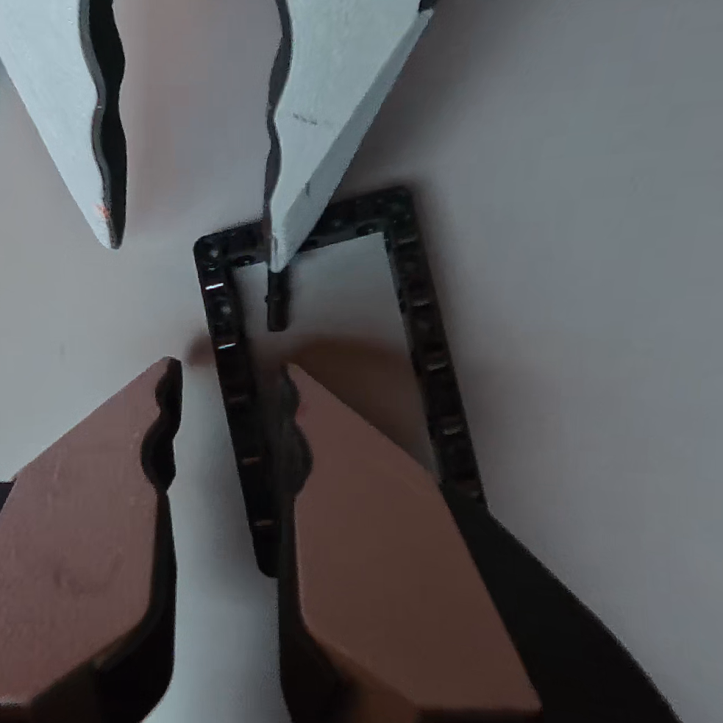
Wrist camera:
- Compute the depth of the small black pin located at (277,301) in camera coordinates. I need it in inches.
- About 6.0 inches from the camera.
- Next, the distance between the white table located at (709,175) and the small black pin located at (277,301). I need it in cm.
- About 10.7 centimeters.
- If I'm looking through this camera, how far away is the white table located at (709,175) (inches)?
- Depth: 6.7 inches.
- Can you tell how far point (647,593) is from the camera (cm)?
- Around 15.3 centimeters.
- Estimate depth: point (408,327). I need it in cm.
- I'd say 15.5 centimeters.
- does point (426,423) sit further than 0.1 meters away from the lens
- yes
